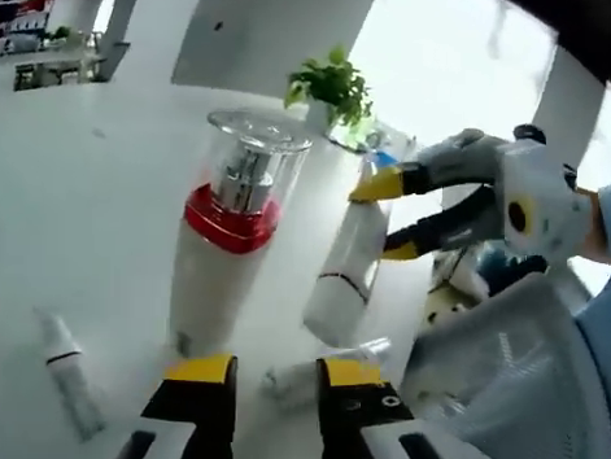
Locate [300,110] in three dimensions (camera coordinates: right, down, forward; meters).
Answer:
(-0.020, -0.657, 1.428)

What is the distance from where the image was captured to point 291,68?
2.456 metres

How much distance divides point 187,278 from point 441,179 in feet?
0.622

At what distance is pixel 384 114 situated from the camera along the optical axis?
227.4 centimetres

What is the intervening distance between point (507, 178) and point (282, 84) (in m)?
2.831

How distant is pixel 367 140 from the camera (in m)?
1.243

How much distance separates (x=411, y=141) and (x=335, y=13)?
1.685 metres

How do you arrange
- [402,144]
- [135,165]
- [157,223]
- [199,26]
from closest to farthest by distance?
[157,223], [135,165], [402,144], [199,26]

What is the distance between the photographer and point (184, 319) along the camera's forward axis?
0.144 m

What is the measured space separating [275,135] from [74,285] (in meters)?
0.202

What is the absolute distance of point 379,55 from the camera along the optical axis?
6.896 ft

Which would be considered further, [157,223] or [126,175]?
[126,175]

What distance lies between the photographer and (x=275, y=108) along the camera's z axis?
4.178 feet

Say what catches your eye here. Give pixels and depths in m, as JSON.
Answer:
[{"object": "small vial", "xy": [69, 371], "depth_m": 0.096}, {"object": "pump bottle", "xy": [231, 235], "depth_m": 0.110}, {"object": "white tube", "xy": [344, 274], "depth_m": 0.179}, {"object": "plant", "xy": [331, 86], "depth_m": 1.024}, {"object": "small bottle", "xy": [296, 379], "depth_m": 0.167}, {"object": "white desk", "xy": [56, 210], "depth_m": 0.209}]

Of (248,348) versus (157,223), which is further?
(157,223)

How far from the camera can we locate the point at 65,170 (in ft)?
0.869

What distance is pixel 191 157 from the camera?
443mm

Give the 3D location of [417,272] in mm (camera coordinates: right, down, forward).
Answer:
(186, 70, 426)
